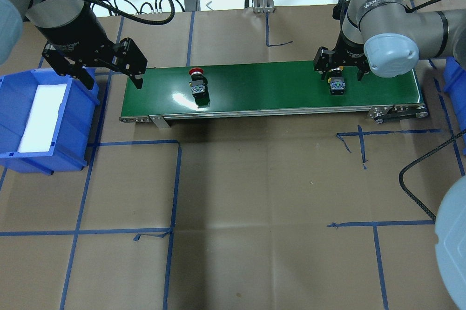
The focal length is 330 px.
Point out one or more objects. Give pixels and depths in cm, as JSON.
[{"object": "black power adapter", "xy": [192, 3], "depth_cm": 120.9}]
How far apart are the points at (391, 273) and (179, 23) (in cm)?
95.8
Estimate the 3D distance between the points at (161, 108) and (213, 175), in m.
0.225
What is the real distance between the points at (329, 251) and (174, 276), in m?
0.364
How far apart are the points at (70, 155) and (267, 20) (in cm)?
69.7
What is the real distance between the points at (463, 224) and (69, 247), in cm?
85.4
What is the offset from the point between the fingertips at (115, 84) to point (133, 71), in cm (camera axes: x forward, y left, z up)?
-5.0, -5.3, 1.2
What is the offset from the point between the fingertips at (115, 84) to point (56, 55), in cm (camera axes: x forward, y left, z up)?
-7.9, 5.9, 3.2
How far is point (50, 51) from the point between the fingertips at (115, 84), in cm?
11.3
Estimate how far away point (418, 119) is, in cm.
87.4
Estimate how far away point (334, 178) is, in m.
0.830
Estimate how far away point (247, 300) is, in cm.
72.2
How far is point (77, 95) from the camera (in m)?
0.861
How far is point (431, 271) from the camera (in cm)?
72.6
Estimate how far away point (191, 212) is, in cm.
81.0
